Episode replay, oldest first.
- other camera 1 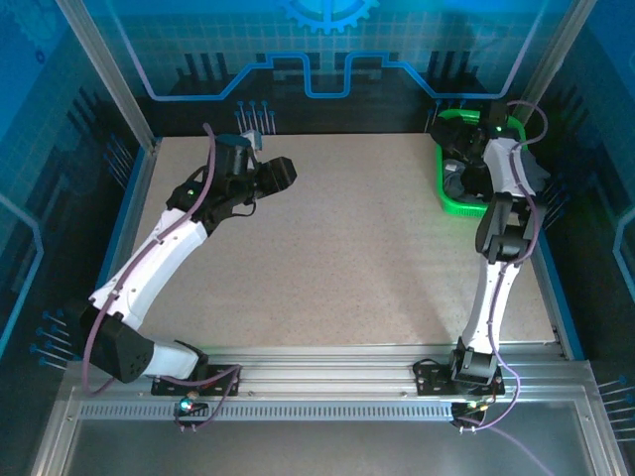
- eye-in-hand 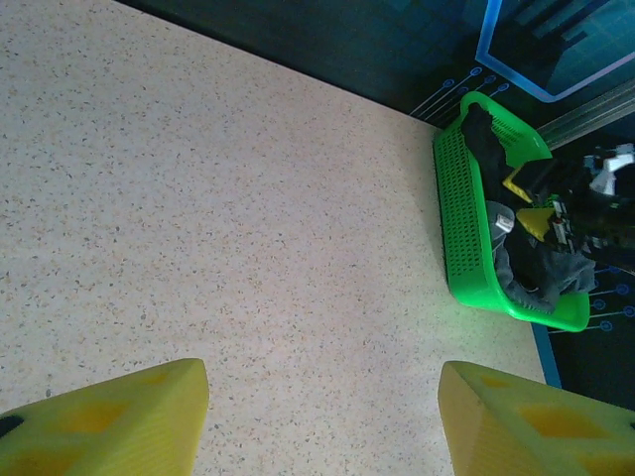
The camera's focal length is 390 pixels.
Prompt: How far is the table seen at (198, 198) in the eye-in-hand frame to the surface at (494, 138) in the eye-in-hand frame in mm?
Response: 434 millimetres.

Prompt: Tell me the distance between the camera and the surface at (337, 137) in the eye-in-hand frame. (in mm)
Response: 553 millimetres.

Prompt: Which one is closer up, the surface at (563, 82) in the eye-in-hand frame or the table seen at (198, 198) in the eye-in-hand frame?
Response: The table seen at (198, 198) in the eye-in-hand frame.

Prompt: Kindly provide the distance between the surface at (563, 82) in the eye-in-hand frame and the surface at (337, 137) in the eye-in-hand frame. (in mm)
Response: 400 millimetres.

